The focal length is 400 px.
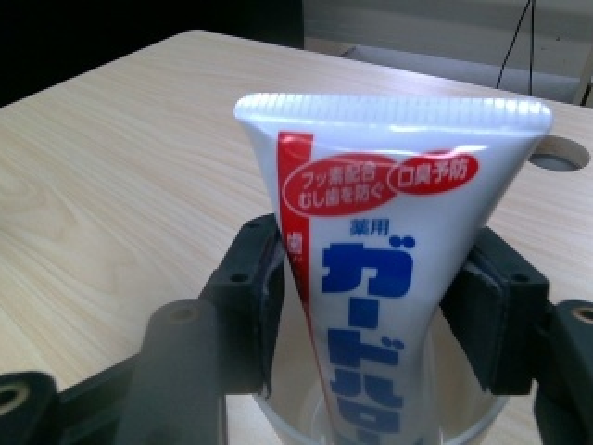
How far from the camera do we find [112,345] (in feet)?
0.756

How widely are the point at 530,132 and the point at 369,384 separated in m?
0.062

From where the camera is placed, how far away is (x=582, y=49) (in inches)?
43.89

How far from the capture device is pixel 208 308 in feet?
0.231

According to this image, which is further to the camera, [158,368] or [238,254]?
[238,254]

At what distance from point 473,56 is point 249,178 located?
50.88 inches

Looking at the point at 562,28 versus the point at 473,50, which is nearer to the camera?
the point at 562,28

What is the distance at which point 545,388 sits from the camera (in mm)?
68

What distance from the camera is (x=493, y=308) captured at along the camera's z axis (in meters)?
0.072

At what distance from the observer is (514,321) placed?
0.229 ft

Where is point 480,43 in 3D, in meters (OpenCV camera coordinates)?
(0.608, -0.590, 1.278)

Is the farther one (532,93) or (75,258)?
(532,93)

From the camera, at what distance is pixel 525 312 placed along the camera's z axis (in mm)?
69

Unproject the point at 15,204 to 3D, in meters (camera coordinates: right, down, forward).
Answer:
(-0.230, -0.015, 0.347)

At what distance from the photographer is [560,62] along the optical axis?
1169mm

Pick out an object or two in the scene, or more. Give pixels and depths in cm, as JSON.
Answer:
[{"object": "white toothpaste tube", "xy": [388, 203], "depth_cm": 6.8}]

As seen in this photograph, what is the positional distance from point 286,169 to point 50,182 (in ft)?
1.189

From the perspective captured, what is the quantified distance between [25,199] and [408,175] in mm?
376
